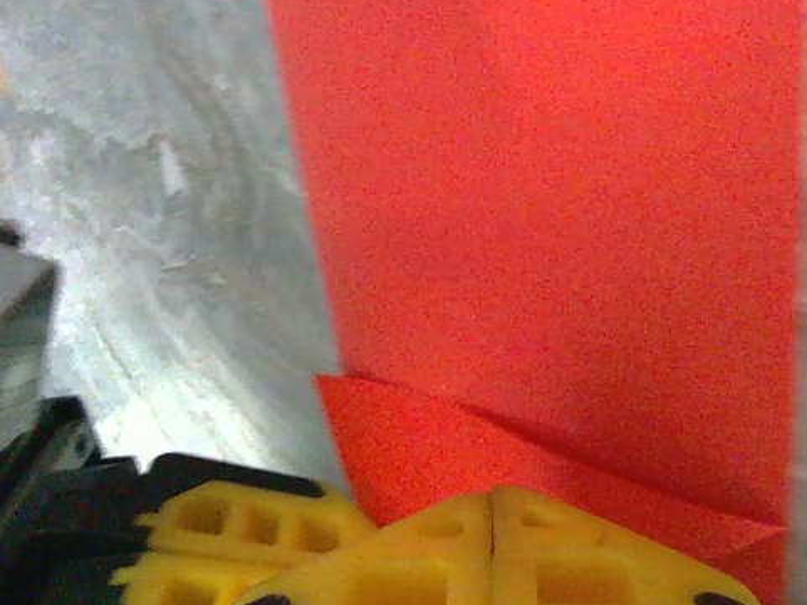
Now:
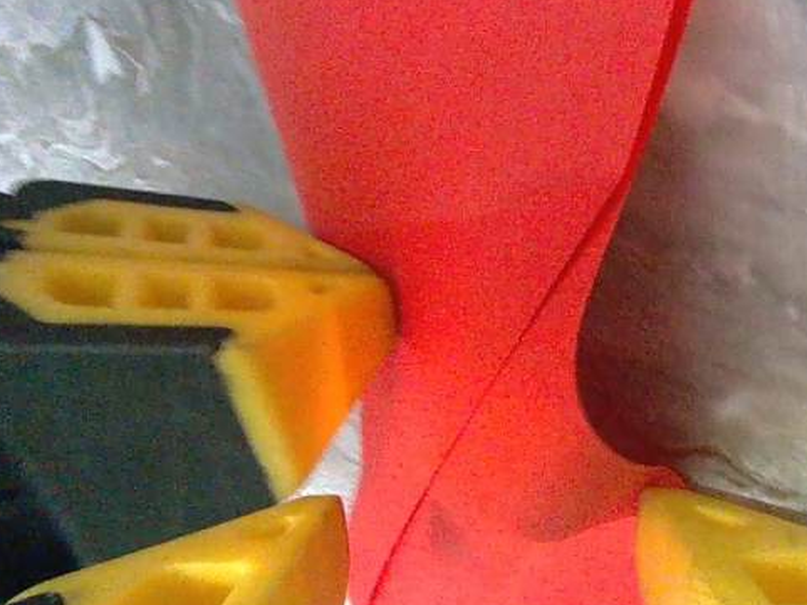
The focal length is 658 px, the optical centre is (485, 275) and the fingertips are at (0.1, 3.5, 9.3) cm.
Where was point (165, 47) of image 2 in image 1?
[231, 190]
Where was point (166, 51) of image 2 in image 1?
[232, 193]
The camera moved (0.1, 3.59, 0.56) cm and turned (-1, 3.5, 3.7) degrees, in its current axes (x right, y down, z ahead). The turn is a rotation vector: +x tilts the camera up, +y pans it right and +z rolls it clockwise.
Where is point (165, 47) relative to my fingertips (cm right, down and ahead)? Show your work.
Match in image 1: (231, 190)
Lens distortion: small
Without the rotation = (231, 190) rotated by (1, -3.5, -3.7) degrees = (177, 194)
Disparity in y = 194 − 47 = 147 px
Pixels from centre = 194 − 275 = -81 px
Depth = (focal length × move down − pixels from centre × move ahead) / disparity = (658 × 3.59 − (-81) × 0.56) / 147 = (2362.22 − (-45.36)) / 147 = 2407.58 / 147 = 16.4 cm
Right of the camera ≈ -8.1 cm
Down from the camera ≈ -5.8 cm
Offset = (right, down, depth) − fingertips = (-8.1, -5.8, 16.4) − (0.1, 3.5, 9.3) = (-8.2, -9.3, 7.1) cm
Between the fingers? no
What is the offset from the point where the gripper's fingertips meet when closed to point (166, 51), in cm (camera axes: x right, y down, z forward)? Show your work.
Match in image 1: (232, 193)
Lens distortion: small
Without the rotation = (232, 193) rotated by (1, -3.5, -3.7) degrees = (179, 197)
Disparity in y = 197 − 51 = 146 px
Pixels from centre = 197 − 275 = -78 px
Depth = (focal length × move down − pixels from centre × move ahead) / disparity = (658 × 3.59 − (-78) × 0.56) / 146 = (2362.22 − (-43.68)) / 146 = 2405.9 / 146 = 16.5 cm
Right of the camera = (x − centre x) × depth / focal length = (166 − 485) × 16.5 / 658 = -8.0 cm
Down from the camera = (y − centre y) × depth / focal length = (51 − 275) × 16.5 / 658 = -5.6 cm
Offset = (right, down, depth) − fingertips = (-8.0, -5.6, 16.5) − (0.1, 3.5, 9.3) = (-8.1, -9.1, 7.2) cm
Between the fingers? no
